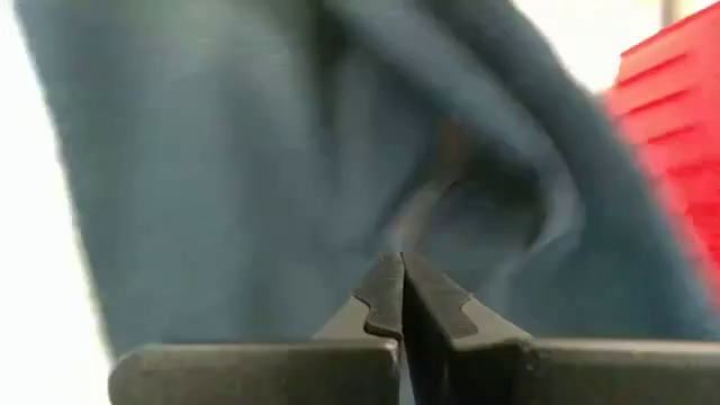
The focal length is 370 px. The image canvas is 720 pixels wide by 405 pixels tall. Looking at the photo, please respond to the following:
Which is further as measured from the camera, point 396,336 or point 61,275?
point 61,275

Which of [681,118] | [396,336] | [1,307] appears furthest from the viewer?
[681,118]

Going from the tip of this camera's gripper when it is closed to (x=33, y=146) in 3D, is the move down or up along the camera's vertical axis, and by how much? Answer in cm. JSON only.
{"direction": "up", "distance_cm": 4.4}

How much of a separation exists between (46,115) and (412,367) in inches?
7.43

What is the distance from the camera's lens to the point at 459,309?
0.068 m

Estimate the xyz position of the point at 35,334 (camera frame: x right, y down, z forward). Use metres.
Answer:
(-0.138, 0.055, 0.153)

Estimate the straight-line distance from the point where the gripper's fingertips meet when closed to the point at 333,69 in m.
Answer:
0.120

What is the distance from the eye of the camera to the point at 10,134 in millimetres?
157

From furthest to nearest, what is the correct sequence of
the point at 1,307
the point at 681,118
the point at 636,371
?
1. the point at 681,118
2. the point at 1,307
3. the point at 636,371

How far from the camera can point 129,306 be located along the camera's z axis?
0.158 meters

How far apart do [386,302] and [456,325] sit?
1.4 cm

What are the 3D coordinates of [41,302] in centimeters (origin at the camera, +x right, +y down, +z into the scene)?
(-13.7, 4.2, 15.5)

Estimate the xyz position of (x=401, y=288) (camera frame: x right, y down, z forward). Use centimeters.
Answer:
(0.9, 1.8, 7.9)

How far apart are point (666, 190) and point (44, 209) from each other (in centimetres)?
37.7

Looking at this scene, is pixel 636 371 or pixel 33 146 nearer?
pixel 636 371

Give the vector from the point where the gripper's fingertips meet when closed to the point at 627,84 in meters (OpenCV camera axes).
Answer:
(0.212, -0.118, 0.192)

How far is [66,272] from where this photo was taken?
0.159m

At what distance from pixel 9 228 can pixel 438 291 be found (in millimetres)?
183

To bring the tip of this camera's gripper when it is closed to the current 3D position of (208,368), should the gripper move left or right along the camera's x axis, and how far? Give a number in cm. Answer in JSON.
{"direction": "left", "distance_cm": 2.5}

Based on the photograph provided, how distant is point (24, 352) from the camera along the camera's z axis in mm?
151

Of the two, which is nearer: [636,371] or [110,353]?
[636,371]

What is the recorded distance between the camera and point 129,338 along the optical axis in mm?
157

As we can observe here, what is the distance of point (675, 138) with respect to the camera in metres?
0.261

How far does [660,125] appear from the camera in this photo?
0.271 meters

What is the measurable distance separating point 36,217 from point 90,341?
0.059 metres

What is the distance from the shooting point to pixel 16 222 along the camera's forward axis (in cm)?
15.5

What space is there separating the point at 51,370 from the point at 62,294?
0.104 feet
